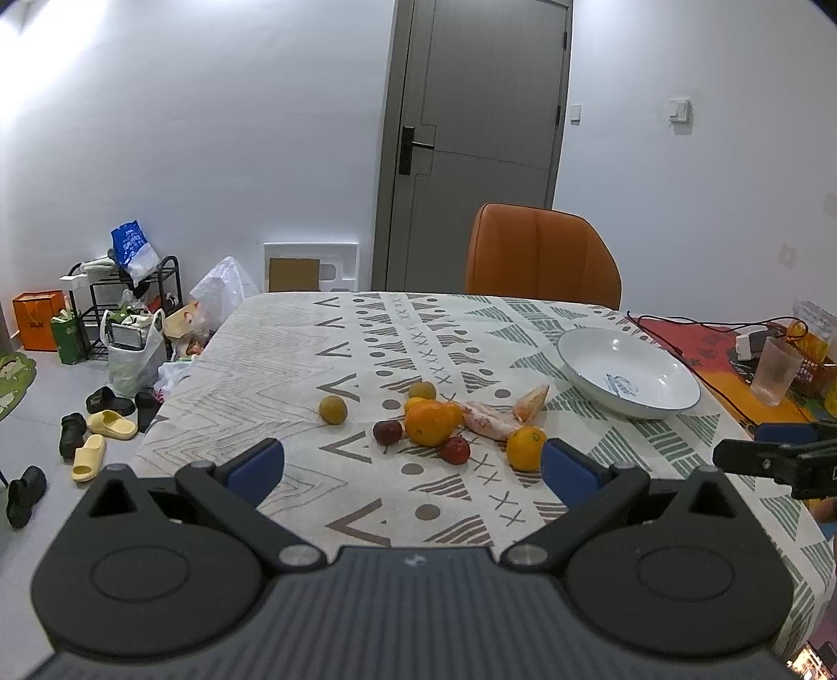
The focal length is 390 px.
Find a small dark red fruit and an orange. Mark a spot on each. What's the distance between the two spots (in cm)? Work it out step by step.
Small dark red fruit: at (454, 452), depth ≈ 32.5 cm
Orange: at (524, 444), depth ≈ 31.6 cm
Gap in the image plane ≈ 5.9 cm
Depth gap = 32.5 − 31.6 = 0.9 cm
Distance = √(gap in the image plane² + depth gap²) = √(5.9² + 0.9²) = 6.0 cm
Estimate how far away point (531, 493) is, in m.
0.298
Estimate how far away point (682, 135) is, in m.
0.930
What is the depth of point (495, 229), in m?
0.902
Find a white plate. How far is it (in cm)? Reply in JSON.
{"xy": [632, 376], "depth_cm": 48.9}
